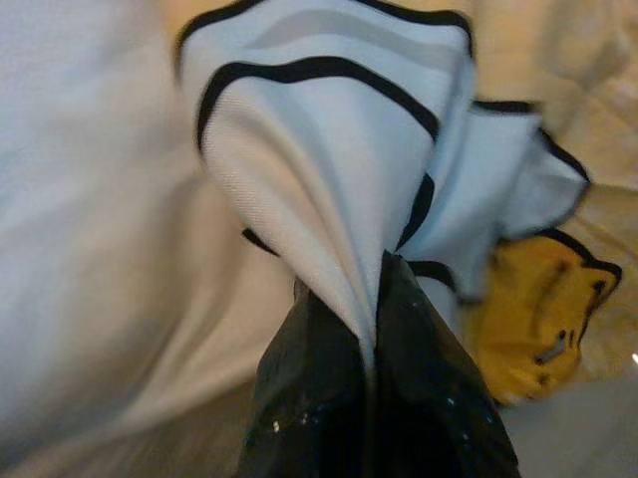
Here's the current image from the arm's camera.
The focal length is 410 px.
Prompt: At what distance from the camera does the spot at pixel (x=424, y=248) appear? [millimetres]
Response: Looks like 115 mm.

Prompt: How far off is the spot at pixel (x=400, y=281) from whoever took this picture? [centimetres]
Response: The depth is 7 cm.

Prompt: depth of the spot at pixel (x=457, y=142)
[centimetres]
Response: Close to 12 cm.

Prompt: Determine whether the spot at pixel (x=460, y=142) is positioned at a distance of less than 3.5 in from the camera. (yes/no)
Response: no

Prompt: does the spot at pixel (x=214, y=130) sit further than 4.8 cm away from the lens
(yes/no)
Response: yes

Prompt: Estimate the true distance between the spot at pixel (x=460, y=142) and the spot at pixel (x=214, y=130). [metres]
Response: ~0.07 m

